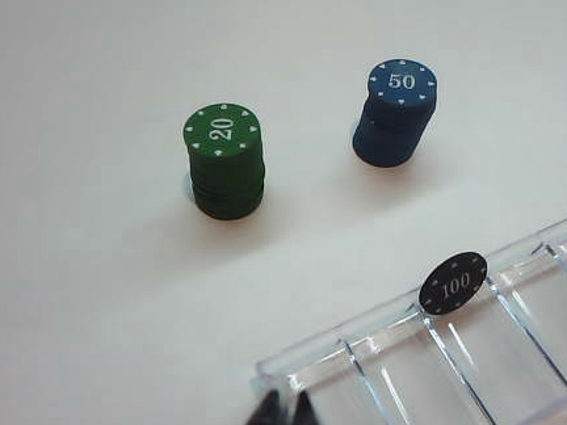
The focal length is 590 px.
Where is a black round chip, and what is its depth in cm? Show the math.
Pixel: (456, 280)
Edges: (425, 311), (480, 256)
Size in the image = √((480 - 425)² + (311 - 256)²) = 78 px
Actual size ≈ 3.7 cm
Depth = focal length · actual size / size in the image = 590 · 3.7 / 78 = 28.0 cm
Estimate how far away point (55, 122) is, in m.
0.370
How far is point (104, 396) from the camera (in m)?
0.268
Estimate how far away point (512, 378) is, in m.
0.280
